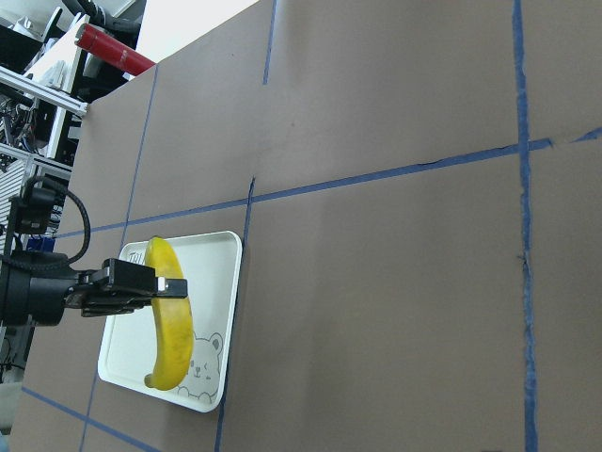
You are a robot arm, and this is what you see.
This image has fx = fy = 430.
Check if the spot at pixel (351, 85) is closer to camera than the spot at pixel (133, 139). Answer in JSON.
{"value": true}
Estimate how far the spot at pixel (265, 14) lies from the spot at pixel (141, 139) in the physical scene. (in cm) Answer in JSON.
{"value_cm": 41.5}
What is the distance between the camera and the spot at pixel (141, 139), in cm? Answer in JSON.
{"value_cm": 100.1}
